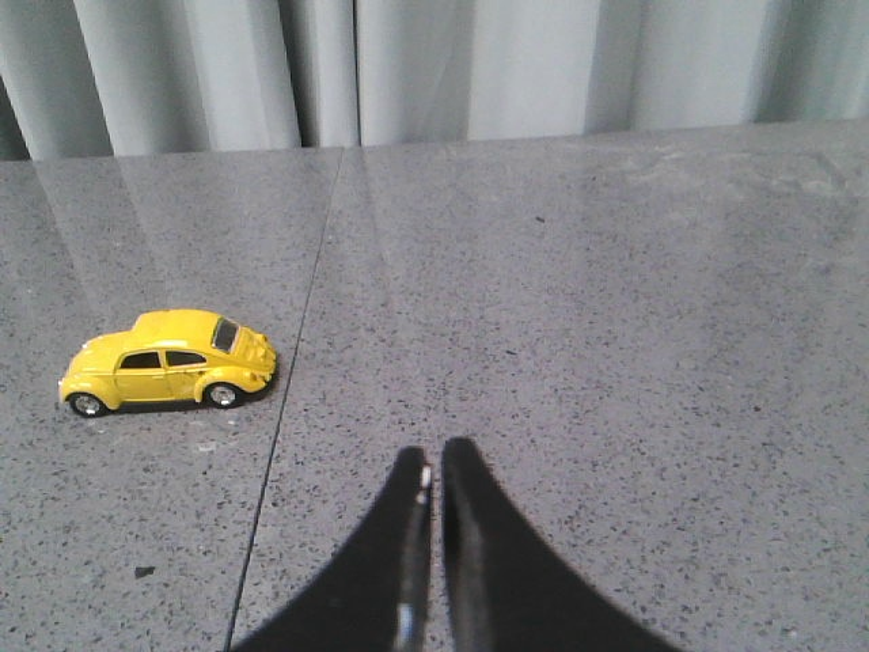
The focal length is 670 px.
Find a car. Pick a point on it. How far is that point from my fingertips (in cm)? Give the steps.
Where the fingertips would meet: pixel (447, 493), depth ≈ 11.7 cm
Car: pixel (185, 353), depth ≈ 33.4 cm
Forward = object depth - fingertip depth = 33.4 - 11.7 = 21.7 cm
Right of the fingertips ≈ -12.5 cm
Down from the fingertips ≈ -1.0 cm
Distance = √(forward² + right² + down²) = √(21.7² + (-12.5)² + (-1.0)²) = 25.1 cm
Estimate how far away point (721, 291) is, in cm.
42.1
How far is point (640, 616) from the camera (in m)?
0.24
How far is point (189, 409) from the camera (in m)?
0.35
